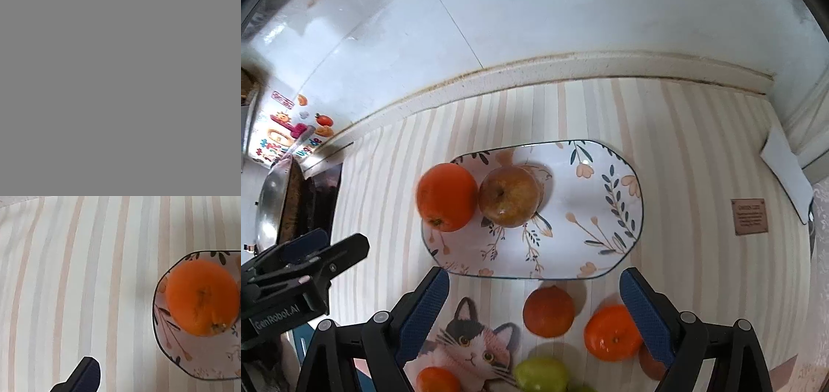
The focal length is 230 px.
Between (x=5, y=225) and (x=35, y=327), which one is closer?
(x=35, y=327)

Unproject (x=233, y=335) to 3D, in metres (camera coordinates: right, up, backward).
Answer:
(0.135, -0.051, -0.251)

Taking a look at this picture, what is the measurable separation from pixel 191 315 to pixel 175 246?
0.135 meters

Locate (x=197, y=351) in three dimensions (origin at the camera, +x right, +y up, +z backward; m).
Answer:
(0.088, -0.068, -0.252)

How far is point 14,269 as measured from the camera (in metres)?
0.355

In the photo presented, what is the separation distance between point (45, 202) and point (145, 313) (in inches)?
10.73

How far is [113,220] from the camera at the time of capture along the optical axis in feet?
1.117

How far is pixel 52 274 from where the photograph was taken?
13.20 inches

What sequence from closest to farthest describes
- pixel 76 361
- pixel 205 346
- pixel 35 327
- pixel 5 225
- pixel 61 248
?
pixel 205 346 < pixel 76 361 < pixel 35 327 < pixel 61 248 < pixel 5 225

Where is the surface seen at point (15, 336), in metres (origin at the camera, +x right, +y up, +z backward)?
(-0.162, -0.062, -0.321)

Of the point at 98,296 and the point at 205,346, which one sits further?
the point at 98,296

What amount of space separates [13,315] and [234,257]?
1.076 ft

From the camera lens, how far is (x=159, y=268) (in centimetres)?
30.4

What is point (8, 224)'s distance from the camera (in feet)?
1.275

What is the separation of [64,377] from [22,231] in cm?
25.1

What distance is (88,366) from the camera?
10.6cm

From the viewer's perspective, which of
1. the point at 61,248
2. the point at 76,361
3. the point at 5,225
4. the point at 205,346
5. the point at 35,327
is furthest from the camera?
the point at 5,225

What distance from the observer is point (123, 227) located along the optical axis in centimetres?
33.3

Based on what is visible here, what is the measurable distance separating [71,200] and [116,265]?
15.4cm

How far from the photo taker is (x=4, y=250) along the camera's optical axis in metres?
0.372

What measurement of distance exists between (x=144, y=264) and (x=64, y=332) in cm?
14.3

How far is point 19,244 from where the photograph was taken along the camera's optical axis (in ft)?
1.207

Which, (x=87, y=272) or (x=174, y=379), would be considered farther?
(x=87, y=272)
